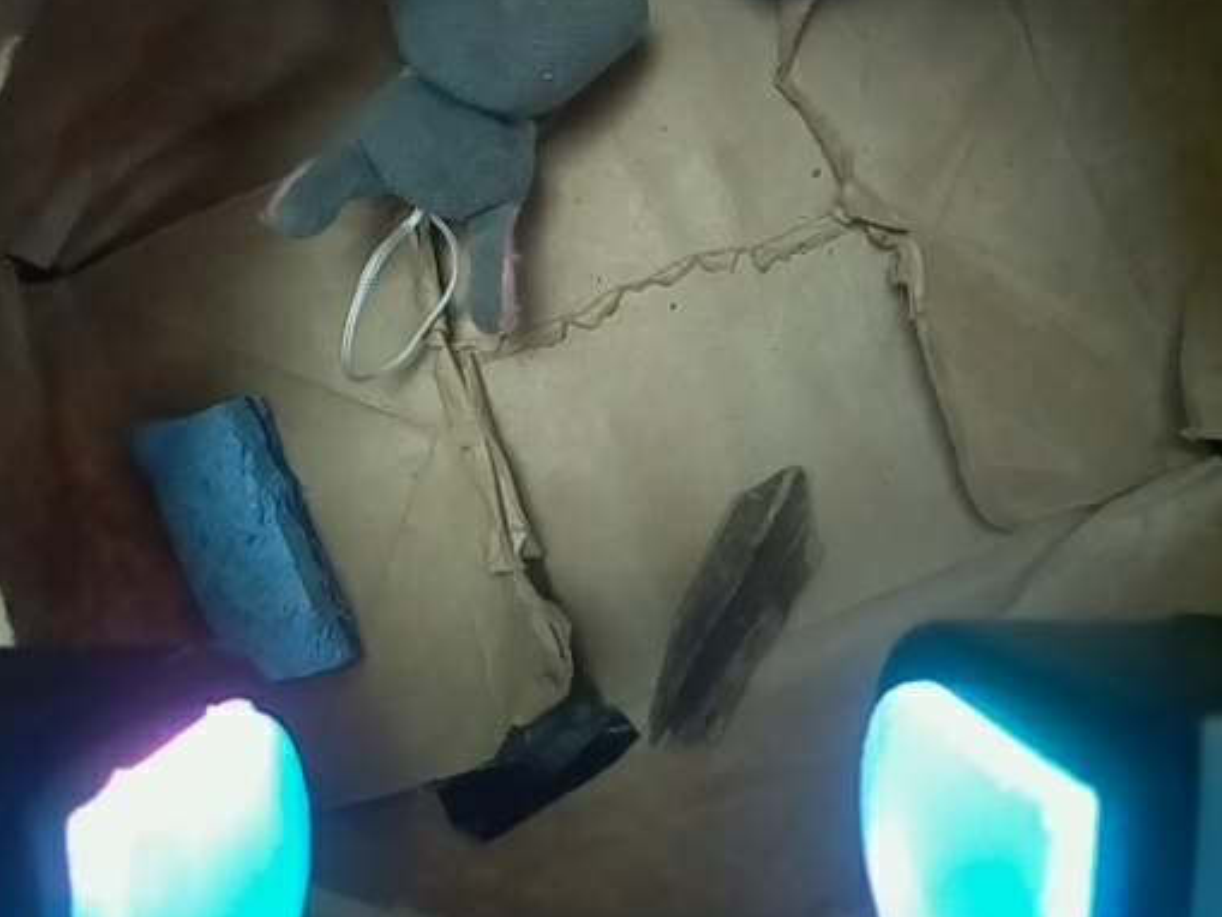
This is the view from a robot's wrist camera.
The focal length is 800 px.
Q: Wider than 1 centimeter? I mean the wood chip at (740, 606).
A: yes
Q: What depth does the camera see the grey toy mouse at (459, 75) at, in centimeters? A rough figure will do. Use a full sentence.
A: From the viewpoint of this photo, the grey toy mouse at (459, 75) is 16 centimeters away.
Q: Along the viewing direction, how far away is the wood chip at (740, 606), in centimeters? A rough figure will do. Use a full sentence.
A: The wood chip at (740, 606) lies at roughly 19 centimeters from the camera.
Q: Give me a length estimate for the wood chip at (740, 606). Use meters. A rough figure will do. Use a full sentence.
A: Measured end to end, the wood chip at (740, 606) is approximately 0.07 meters.
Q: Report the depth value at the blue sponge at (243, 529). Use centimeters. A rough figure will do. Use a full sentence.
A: The blue sponge at (243, 529) has a depth from the camera of 18 centimeters.
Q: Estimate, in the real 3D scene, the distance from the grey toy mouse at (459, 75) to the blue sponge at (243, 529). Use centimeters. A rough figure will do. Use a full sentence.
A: The Euclidean distance from the grey toy mouse at (459, 75) to the blue sponge at (243, 529) measures 11 centimeters.
